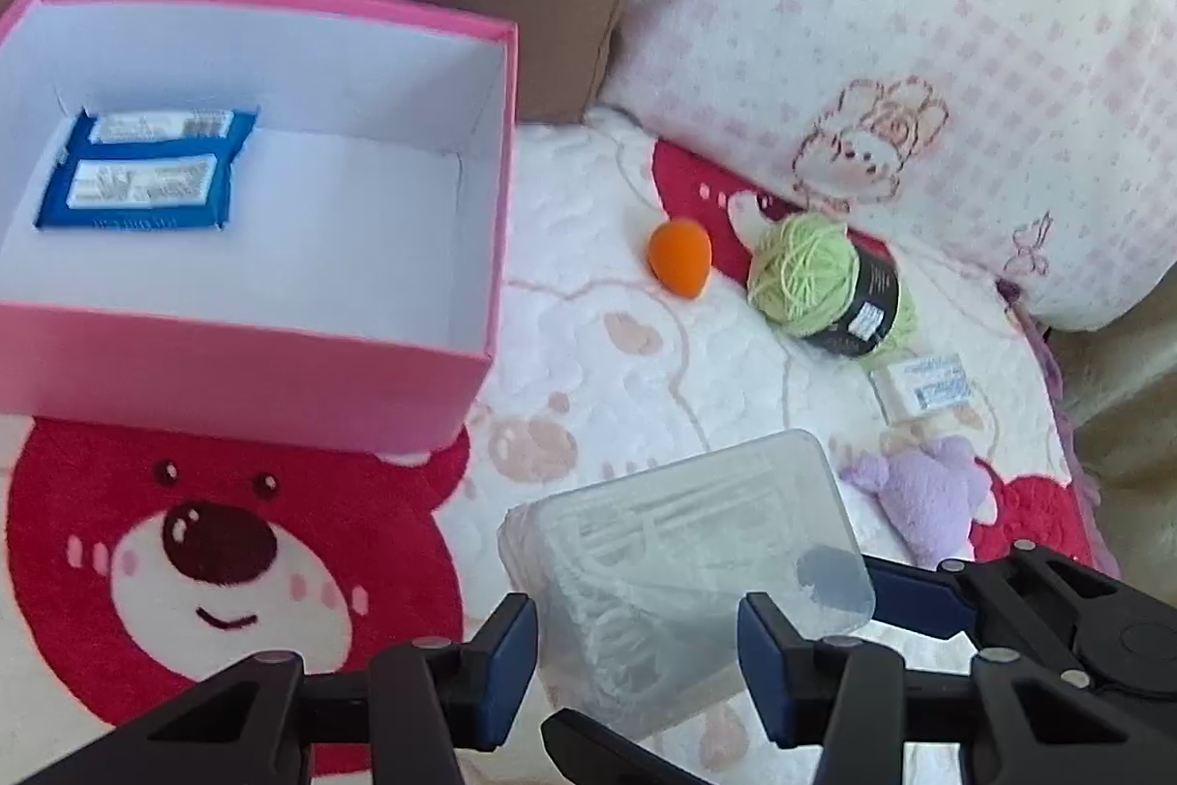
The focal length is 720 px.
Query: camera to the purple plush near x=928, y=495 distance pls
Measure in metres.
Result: It's roughly 0.429 m from the lens.
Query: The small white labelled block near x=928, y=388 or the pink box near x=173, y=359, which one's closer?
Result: The pink box, I think.
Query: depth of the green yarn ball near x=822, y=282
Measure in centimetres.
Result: Maybe 42.8 cm.
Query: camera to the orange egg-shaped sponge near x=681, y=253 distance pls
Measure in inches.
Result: The camera is 17.1 in from the orange egg-shaped sponge near x=681, y=253.
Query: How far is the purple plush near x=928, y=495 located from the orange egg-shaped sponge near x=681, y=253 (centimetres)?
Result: My estimate is 21.7 cm.
